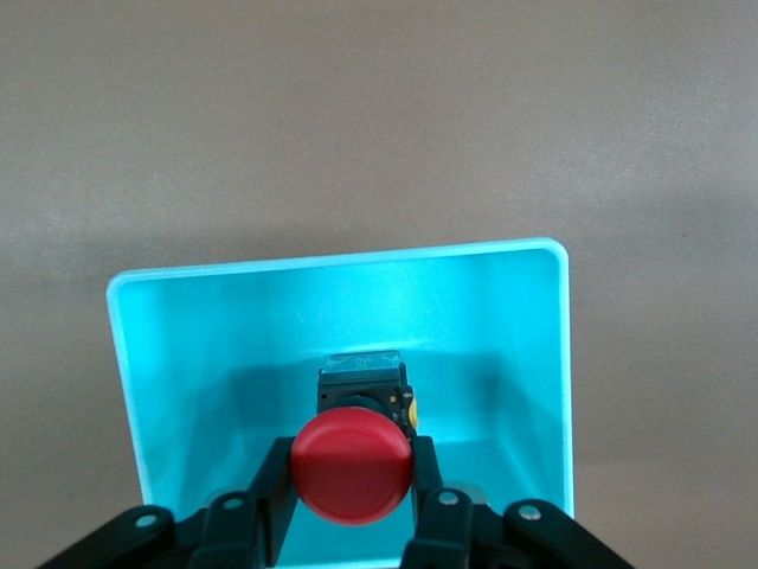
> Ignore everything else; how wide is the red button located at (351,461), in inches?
Roughly 1.4 in
